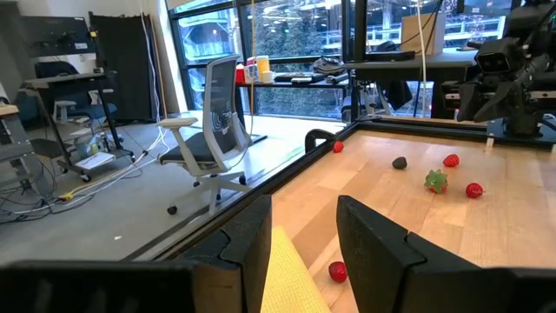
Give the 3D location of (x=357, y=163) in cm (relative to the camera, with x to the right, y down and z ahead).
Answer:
(16.5, 0.9, 60.3)

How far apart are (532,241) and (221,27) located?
14.653 feet

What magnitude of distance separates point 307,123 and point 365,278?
154.89 inches

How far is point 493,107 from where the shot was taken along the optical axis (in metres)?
0.462

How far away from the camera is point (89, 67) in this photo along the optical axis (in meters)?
3.230

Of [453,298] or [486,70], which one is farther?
[486,70]

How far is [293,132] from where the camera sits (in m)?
3.676

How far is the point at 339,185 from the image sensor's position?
0.520 meters

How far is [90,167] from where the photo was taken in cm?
276.3

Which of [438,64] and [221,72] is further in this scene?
[221,72]

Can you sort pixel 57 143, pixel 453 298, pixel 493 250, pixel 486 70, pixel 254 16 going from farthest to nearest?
pixel 254 16, pixel 57 143, pixel 486 70, pixel 493 250, pixel 453 298

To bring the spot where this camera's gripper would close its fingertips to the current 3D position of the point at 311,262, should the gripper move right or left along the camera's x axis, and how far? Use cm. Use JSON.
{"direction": "right", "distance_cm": 2.8}

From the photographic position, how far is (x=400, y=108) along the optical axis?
2996 millimetres

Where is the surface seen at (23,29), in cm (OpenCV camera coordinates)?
(-254.6, -128.5, 276.0)

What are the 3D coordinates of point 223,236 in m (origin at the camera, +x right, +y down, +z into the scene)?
(-0.014, 0.020, 0.071)

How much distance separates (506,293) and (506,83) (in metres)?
0.571

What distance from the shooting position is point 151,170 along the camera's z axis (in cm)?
287.3

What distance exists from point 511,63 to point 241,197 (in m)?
0.502

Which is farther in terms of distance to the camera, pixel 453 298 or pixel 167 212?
pixel 167 212

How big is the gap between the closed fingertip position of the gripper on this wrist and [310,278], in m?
0.221

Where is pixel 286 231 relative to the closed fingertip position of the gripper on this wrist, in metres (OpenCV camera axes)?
(-0.002, 0.087, 0.298)

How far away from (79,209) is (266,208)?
2.749m

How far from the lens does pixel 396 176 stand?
53.4cm

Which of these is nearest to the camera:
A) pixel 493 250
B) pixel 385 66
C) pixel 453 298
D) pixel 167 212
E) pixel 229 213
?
pixel 453 298

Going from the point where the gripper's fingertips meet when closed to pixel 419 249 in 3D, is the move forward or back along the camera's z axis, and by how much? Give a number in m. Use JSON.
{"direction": "back", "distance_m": 0.045}

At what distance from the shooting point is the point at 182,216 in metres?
2.055

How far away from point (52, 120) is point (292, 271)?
10.941 ft
